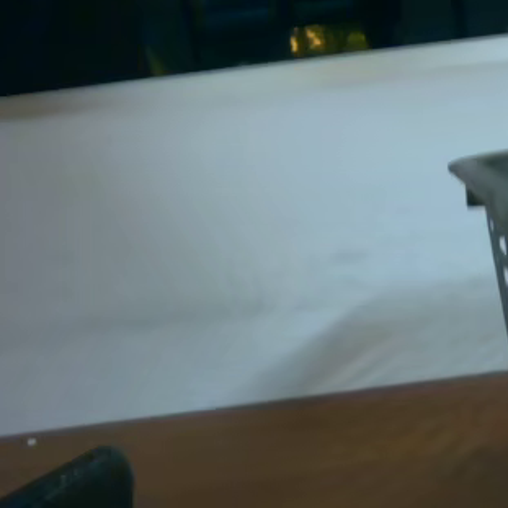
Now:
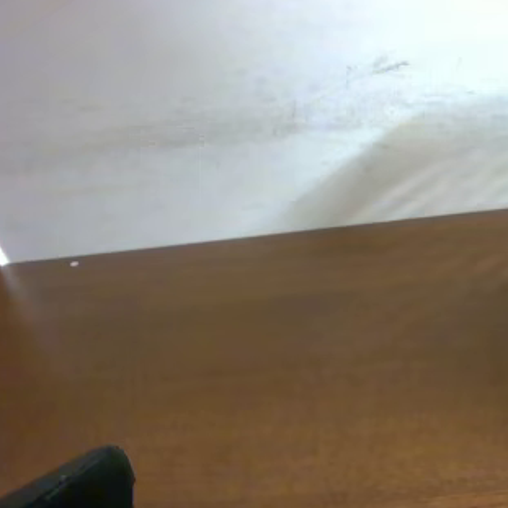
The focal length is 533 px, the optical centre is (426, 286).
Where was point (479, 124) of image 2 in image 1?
[432, 304]
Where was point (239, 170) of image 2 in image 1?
[207, 347]
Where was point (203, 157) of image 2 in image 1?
[173, 336]
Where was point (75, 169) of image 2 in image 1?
[46, 348]
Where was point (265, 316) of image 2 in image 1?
[227, 502]
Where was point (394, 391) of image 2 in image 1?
out of view
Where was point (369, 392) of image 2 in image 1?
out of view
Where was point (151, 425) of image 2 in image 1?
out of view
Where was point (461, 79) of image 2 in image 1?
[414, 266]
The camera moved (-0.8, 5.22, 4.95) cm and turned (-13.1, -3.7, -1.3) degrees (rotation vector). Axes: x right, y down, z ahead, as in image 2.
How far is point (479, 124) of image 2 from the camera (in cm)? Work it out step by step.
Same point in image 1: (432, 304)
Lens distortion: small
Corrected for the turn = (432, 304) rotated by (13.1, 3.7, 1.3) degrees = (468, 181)
Disparity in y = 181 - 124 = 57 px
Pixels from centre = 181 - 286 = -105 px
Depth = (focal length · move down - pixels from centre · move ahead) / disparity = (533 · 5.22 - (-105) · 4.95) / 57 = (2782.26 - (-519.75)) / 57 = 3302.01 / 57 = 57.9 cm
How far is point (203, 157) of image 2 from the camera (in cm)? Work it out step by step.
Same point in image 1: (173, 336)
Lens distortion: small
Corrected for the turn = (173, 336) rotated by (13.1, 3.7, 1.3) degrees = (213, 209)
Disparity in y = 209 - 157 = 52 px
Pixels from centre = 209 - 286 = -77 px
Depth = (focal length · move down - pixels from centre · move ahead) / disparity = (533 · 5.22 - (-77) · 4.95) / 52 = (2782.26 - (-381.15)) / 52 = 3163.41 / 52 = 60.8 cm
